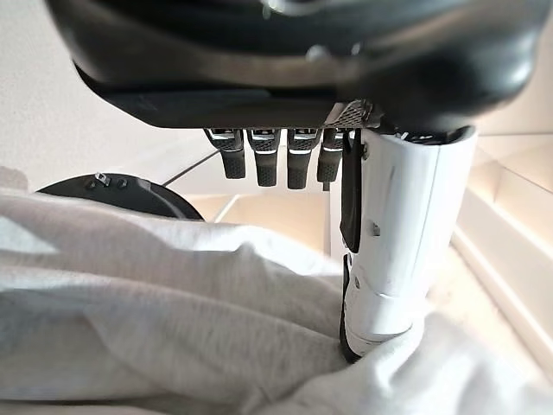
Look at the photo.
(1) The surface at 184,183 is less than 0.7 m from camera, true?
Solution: Nope.
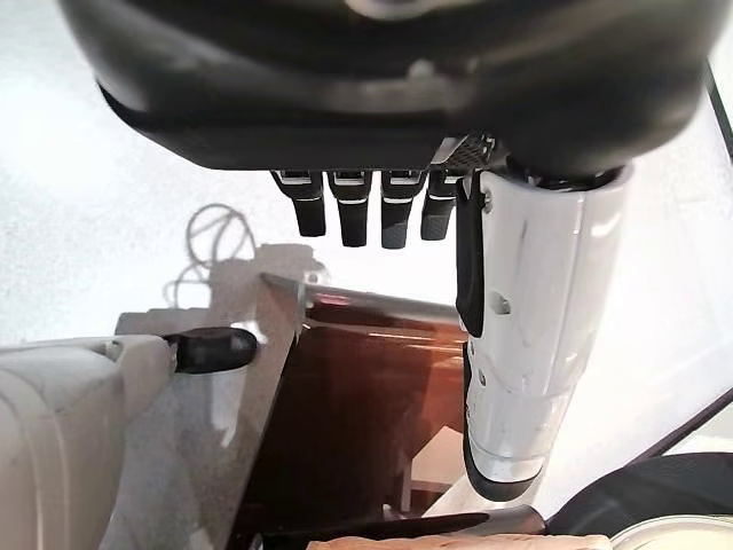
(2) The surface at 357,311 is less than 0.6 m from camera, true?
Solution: Yep.
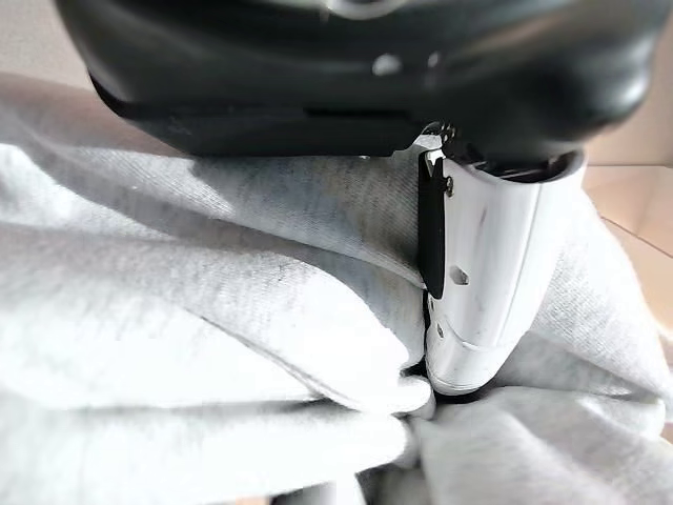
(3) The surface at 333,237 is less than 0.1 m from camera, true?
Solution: Yep.
